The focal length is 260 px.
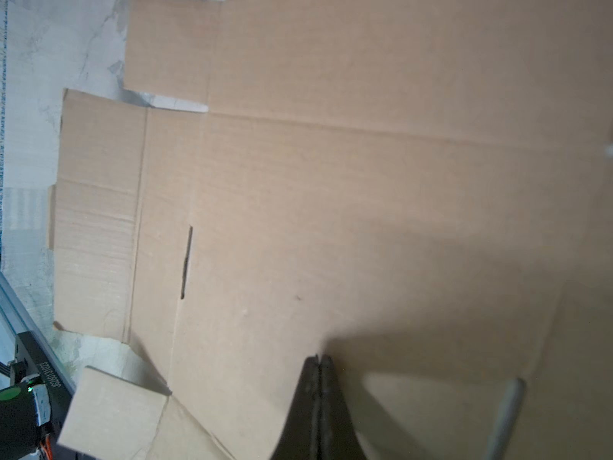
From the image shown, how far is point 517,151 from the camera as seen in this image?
66 mm

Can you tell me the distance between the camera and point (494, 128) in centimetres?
6.9

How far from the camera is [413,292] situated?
0.268ft

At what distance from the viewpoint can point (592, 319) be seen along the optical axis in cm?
5.9

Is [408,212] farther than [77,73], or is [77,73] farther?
[77,73]

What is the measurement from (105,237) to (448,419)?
204 mm

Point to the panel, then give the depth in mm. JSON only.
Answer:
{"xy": [351, 199], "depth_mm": 92}

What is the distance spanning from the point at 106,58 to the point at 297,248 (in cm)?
20.9

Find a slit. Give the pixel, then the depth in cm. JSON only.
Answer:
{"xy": [186, 262], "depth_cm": 14.8}

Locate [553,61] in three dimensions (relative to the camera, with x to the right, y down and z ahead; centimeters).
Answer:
(6.2, -4.0, 6.2)

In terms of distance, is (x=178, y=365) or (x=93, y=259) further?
(x=93, y=259)

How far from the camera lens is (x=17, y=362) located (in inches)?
12.42

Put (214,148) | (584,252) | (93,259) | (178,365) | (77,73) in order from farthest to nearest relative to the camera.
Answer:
(77,73)
(93,259)
(178,365)
(214,148)
(584,252)

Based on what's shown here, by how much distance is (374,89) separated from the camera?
8.6cm

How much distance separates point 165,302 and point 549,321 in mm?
175

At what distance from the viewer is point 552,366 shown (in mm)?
63

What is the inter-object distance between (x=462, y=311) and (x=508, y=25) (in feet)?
0.245

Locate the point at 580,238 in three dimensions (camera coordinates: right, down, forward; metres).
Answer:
(0.067, 0.002, 0.060)

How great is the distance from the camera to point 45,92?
0.269 meters
